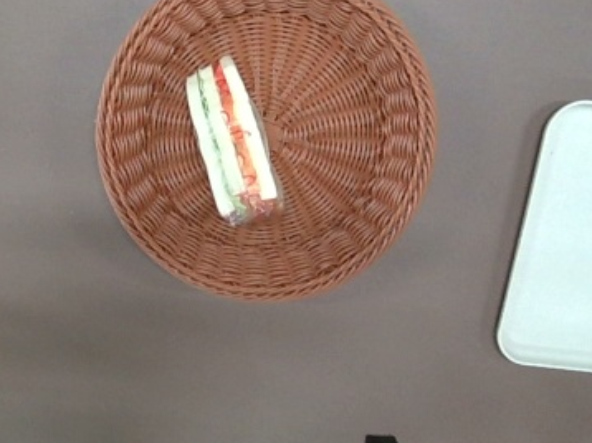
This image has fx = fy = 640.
- Tell me how far into the scene the spot at pixel (582, 217) sits, measured from the camera. (in centimetres) A rough figure will do. Return JSON.
- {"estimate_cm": 65}
- Need depth of the spot at pixel (215, 420) from the camera. (in centimetres) A rough figure will do. Return JSON.
- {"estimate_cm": 67}
- Please estimate how far the spot at pixel (148, 91) lies from the spot at pixel (78, 427). (in centimetres) A rough figure will do. Return JSON.
- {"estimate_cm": 36}
- What depth does the camera see the spot at pixel (71, 329) at (centimetres)? A rough figure will do. Return JSON.
- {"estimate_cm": 63}
- Is the spot at pixel (78, 427) or the spot at pixel (250, 194) the nearer one? Return JSON.
- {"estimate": "spot at pixel (250, 194)"}
